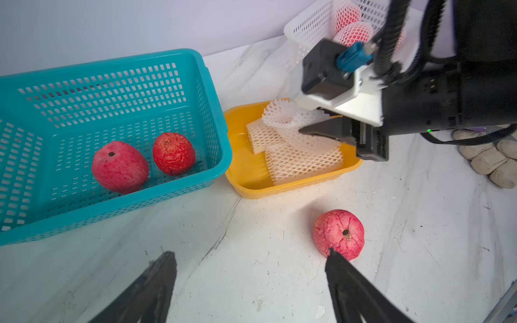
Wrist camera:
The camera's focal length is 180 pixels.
Using a camera-centered coordinate system with x right, y down, z forward, where is the bare pinkish-red apple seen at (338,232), in cm?
(11.4, 9.3, 24.7)
